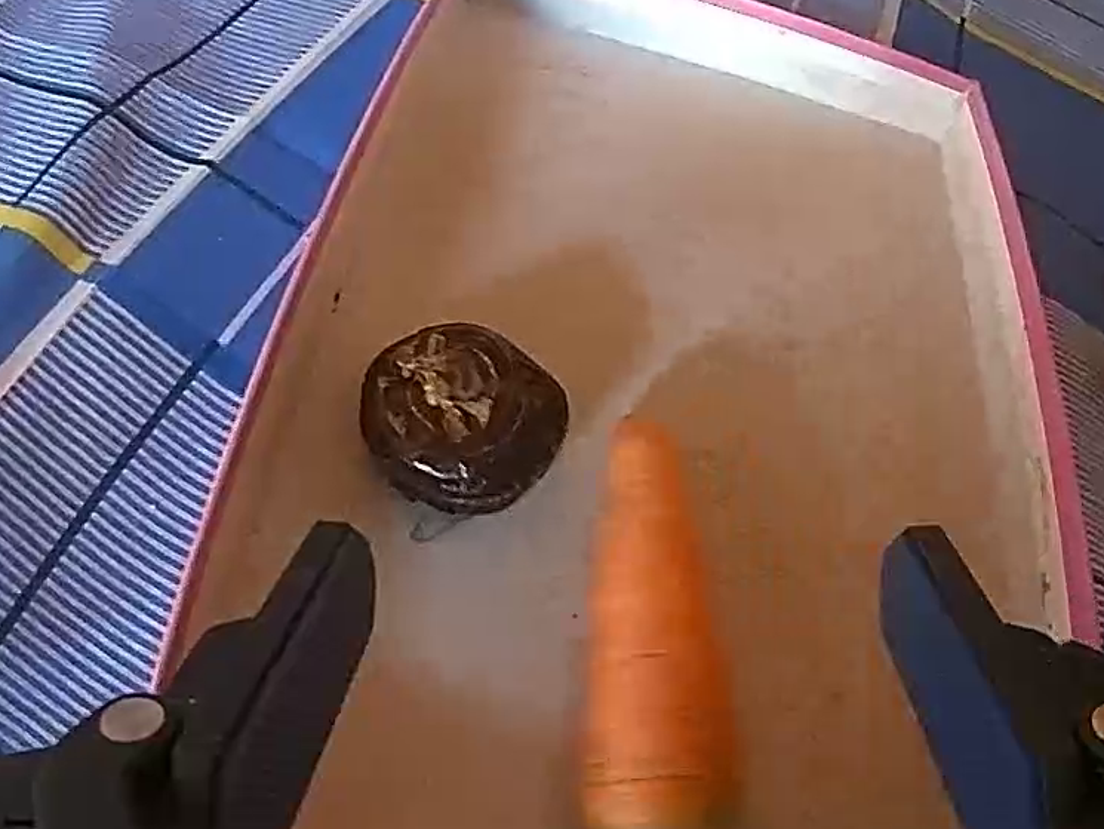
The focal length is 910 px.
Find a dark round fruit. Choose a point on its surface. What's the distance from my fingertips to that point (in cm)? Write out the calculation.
Where the fingertips would meet: at (621, 531), depth ~ 13.1 cm
Dark round fruit: at (461, 411), depth ~ 18.3 cm
Forward = object depth - fingertip depth = 18.3 - 13.1 = 5.2 cm
Right of the fingertips ~ -3.3 cm
Down from the fingertips ~ -1.1 cm
Distance = sqrt(forward**2 + right**2 + down**2) = sqrt(5.2**2 + (-3.3)**2 + (-1.1)**2) = 6.3 cm
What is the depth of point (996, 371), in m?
0.250
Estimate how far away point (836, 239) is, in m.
0.278
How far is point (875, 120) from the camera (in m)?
0.318
